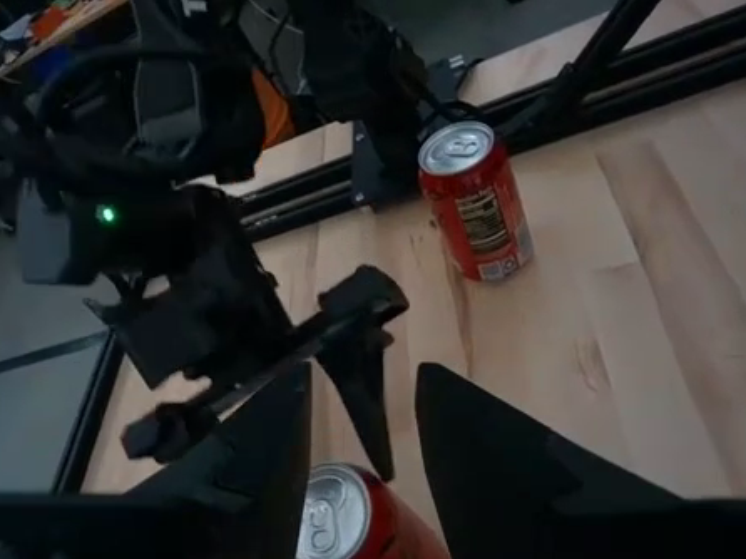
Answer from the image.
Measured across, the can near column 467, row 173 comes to 6.2 cm.
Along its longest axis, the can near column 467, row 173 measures 12.6 cm.
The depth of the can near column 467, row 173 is 36.8 cm.
